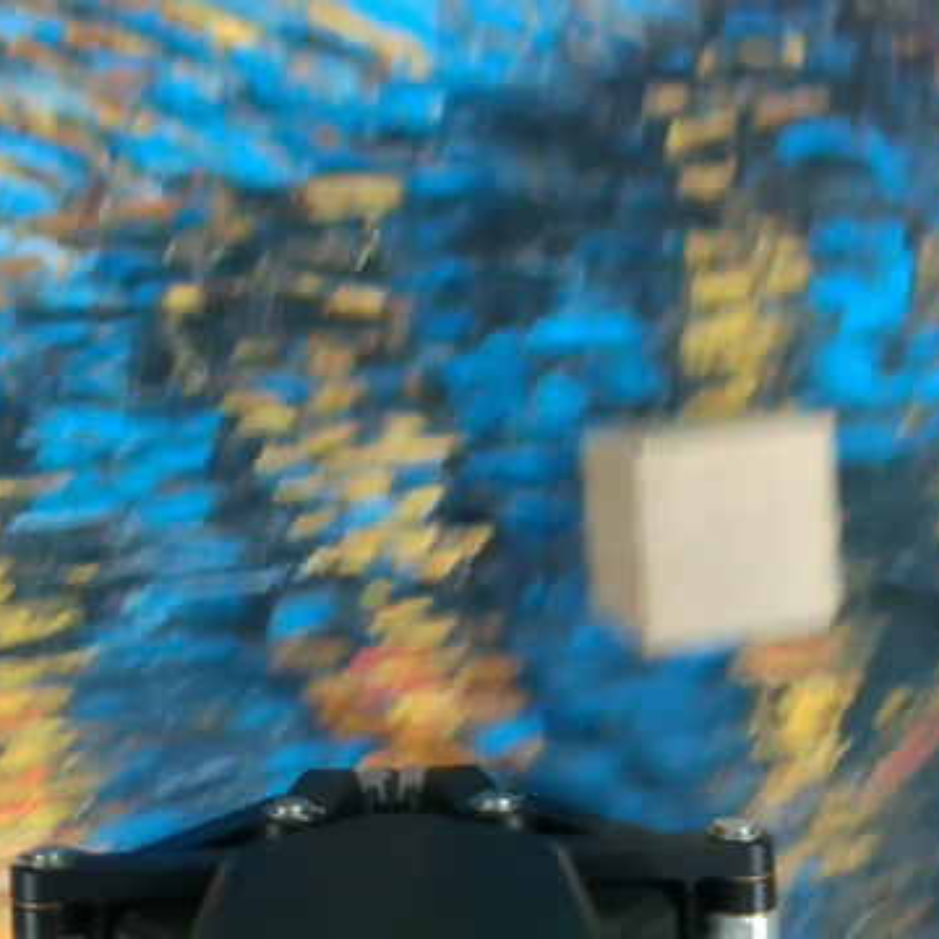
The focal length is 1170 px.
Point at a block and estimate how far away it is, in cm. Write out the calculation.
Location: (713, 517)
Endpoints: (588, 544), (838, 524)
Size in the image = sqrt((838 - 588)**2 + (544 - 524)**2) = 251 px
Physical size ~ 7.9 cm
Depth = focal length * physical size / size in the image = 1170 * 7.9 / 251 = 36.8 cm
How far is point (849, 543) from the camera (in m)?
0.415
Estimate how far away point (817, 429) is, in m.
0.347
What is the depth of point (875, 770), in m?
0.428
